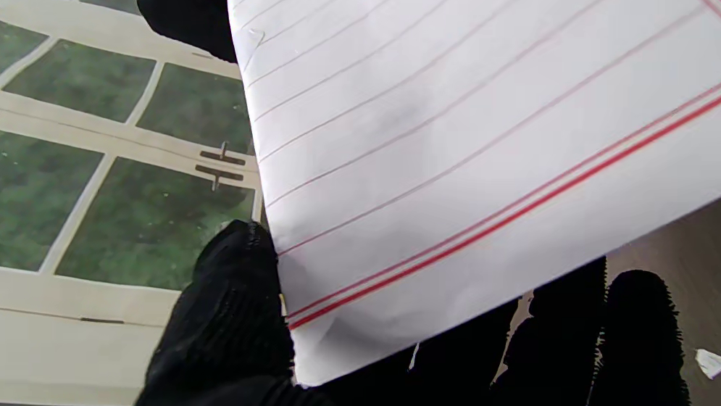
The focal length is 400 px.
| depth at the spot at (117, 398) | 40.3 cm. |
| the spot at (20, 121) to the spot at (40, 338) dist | 32.3 cm. |
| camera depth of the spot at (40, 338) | 41.0 cm. |
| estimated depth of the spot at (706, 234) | 18.4 cm. |
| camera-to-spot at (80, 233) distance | 49.1 cm. |
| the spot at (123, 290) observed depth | 47.0 cm. |
